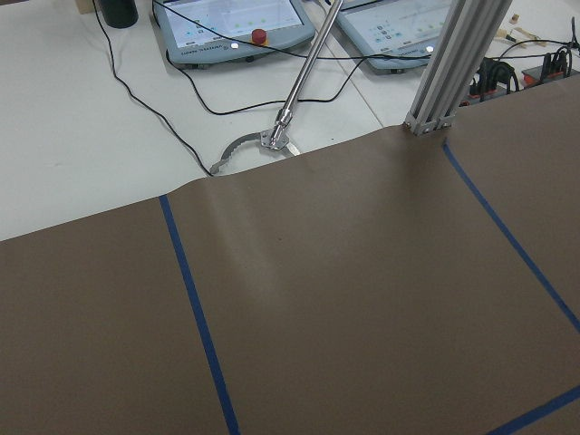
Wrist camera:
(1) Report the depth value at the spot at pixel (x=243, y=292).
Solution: 48.5 centimetres
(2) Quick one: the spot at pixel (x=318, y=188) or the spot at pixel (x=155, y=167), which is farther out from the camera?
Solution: the spot at pixel (x=155, y=167)
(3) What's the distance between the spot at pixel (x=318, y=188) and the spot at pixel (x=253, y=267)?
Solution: 14.3 centimetres
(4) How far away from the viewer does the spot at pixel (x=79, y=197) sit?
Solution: 66.2 centimetres
